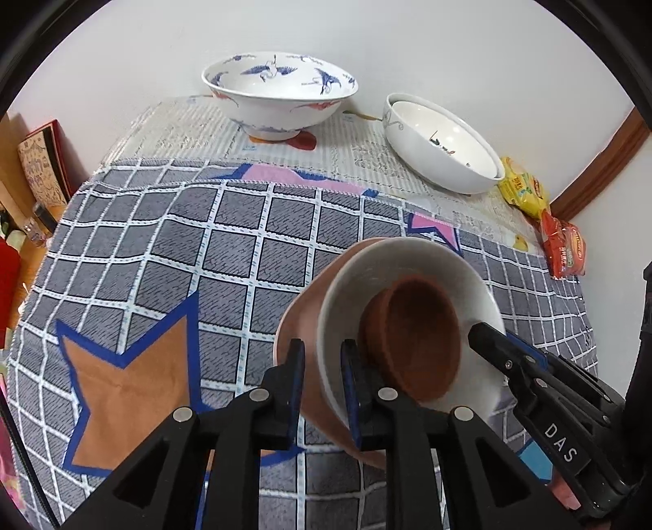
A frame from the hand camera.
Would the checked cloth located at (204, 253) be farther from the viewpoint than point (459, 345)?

Yes

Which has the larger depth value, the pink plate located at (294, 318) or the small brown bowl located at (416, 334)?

The pink plate

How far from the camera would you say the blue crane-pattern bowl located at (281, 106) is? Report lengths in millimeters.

186 mm

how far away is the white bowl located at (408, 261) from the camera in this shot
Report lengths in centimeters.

12.4 cm

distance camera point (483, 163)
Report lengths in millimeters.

296 mm

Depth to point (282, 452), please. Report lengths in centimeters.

13.5 cm

